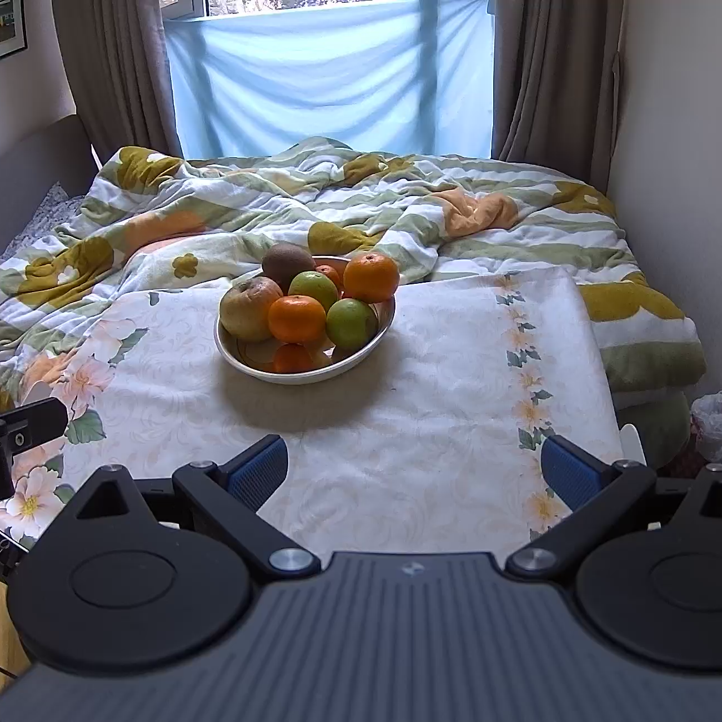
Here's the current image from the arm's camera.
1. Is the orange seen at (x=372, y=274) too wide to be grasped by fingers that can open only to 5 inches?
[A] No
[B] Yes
[A]
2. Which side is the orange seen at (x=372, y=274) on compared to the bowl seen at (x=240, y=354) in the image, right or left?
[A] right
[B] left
[A]
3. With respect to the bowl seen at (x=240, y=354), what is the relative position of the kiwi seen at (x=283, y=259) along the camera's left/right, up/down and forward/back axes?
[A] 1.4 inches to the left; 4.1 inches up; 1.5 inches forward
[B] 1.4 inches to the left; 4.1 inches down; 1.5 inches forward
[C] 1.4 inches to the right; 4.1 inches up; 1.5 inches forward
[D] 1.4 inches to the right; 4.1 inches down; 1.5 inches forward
[C]
